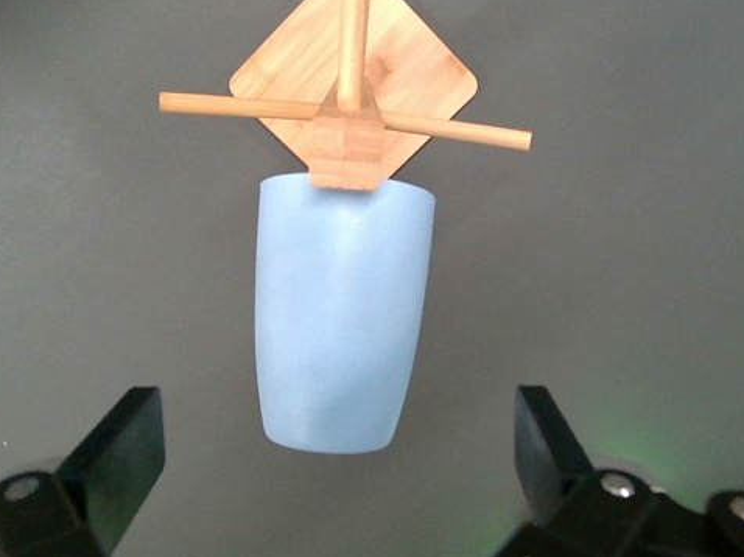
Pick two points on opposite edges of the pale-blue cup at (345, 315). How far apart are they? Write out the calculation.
True size ≈ 6.9 cm
Edges: (255, 309), (419, 321)
Apparent size = √((419 − 255)² + (321 − 309)²) = 164 px
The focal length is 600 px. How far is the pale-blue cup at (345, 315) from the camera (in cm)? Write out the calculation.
Distance from the camera = focal length × true size / apparent size = 600 × 6.9 / 164 = 25.2 cm
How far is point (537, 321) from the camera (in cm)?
59.2
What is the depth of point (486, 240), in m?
0.572
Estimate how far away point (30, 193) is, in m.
0.555
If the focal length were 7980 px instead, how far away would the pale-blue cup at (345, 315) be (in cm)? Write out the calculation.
Distance from the camera = focal length × true size / apparent size = 7980 × 6.9 / 164 = 335.7 cm
